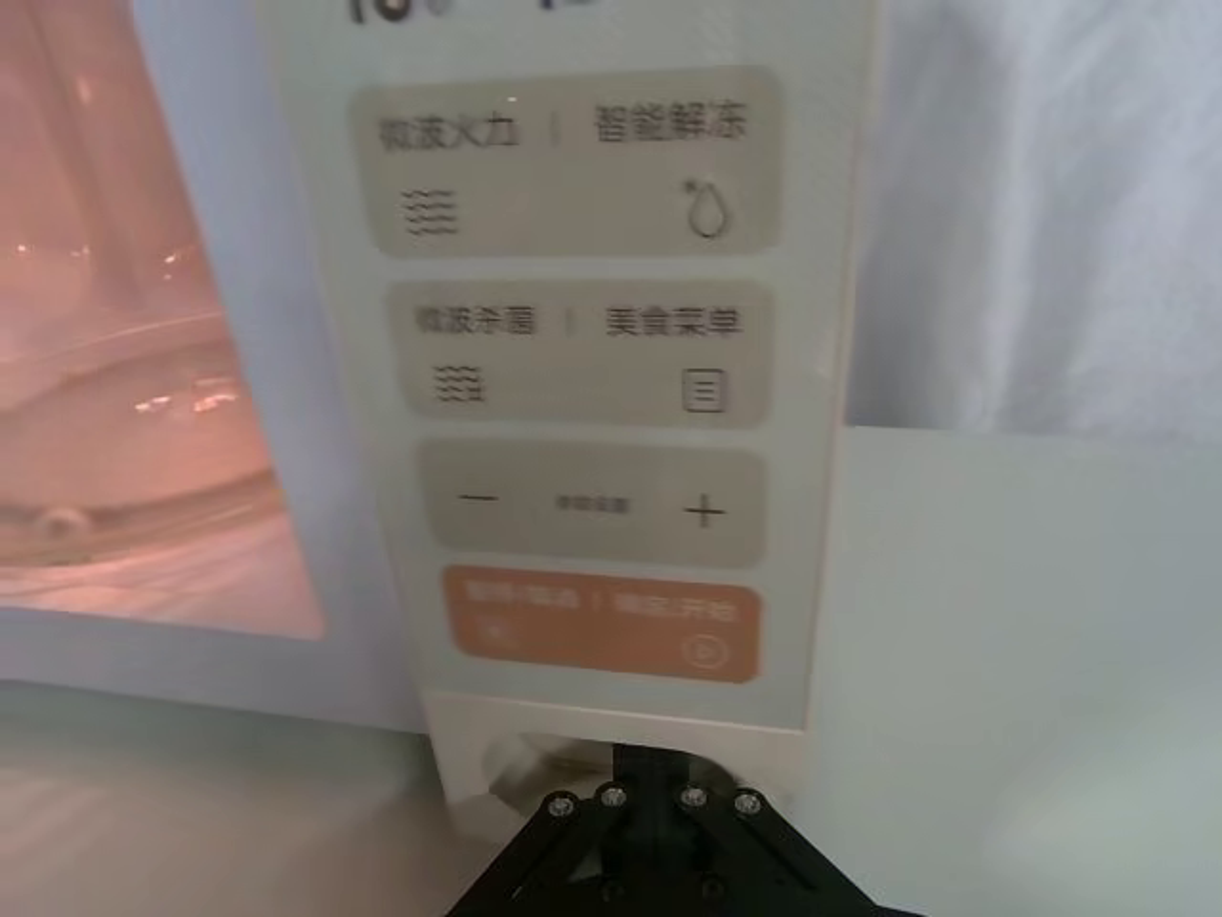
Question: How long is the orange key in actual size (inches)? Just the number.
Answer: 2.3

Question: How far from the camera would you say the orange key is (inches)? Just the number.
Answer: 5.4

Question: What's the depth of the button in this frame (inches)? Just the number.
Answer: 6.4

